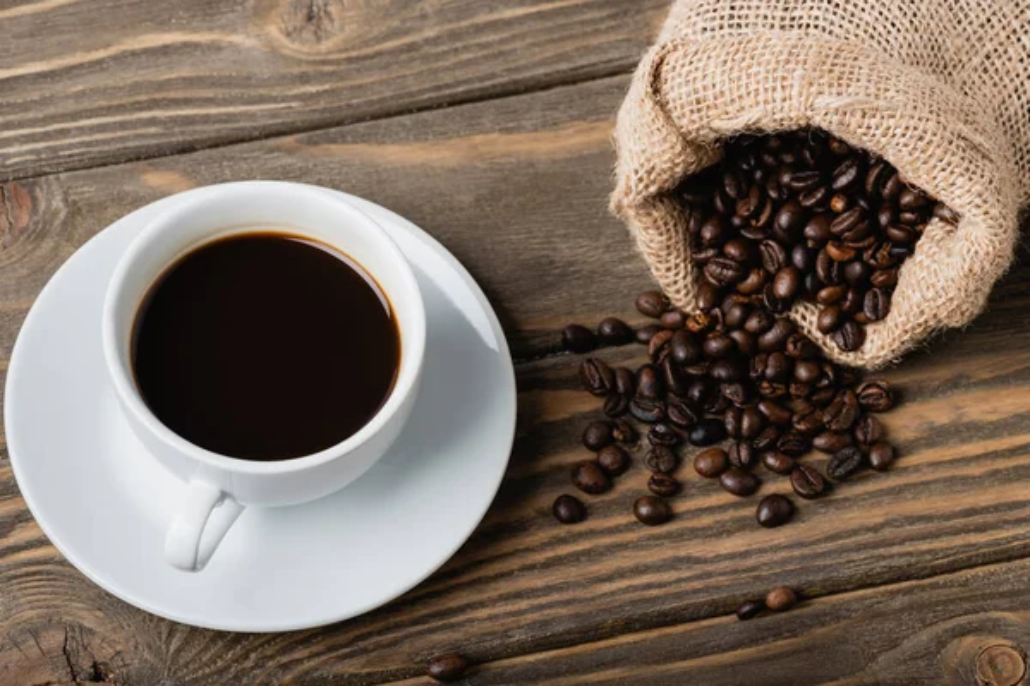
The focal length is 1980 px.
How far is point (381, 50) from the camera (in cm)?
67.2
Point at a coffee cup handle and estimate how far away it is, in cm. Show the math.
Position in the image: (198, 527)
Edges: (177, 568), (218, 489)
Size in the image = √((218 - 177)² + (568 - 489)²) = 89 px
Physical size ≈ 2.4 cm
Distance from the camera = focal length × physical size / size in the image = 1980 × 2.4 / 89 = 53.4 cm
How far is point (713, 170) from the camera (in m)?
0.62
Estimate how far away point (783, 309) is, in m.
0.62
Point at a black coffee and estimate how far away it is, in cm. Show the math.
Position in the image: (266, 349)
Edges: (133, 349), (397, 345)
Size in the image = √((397 - 133)² + (349 - 345)²) = 264 px
Physical size ≈ 7.6 cm
Distance from the camera = focal length × physical size / size in the image = 1980 × 7.6 / 264 = 57.0 cm
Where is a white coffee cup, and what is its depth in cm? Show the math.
Position in the image: (224, 467)
Edges: (193, 570), (285, 182)
Size in the image = √((285 - 193)² + (570 - 182)²) = 399 px
Physical size ≈ 11.2 cm
Distance from the camera = focal length × physical size / size in the image = 1980 × 11.2 / 399 = 55.6 cm
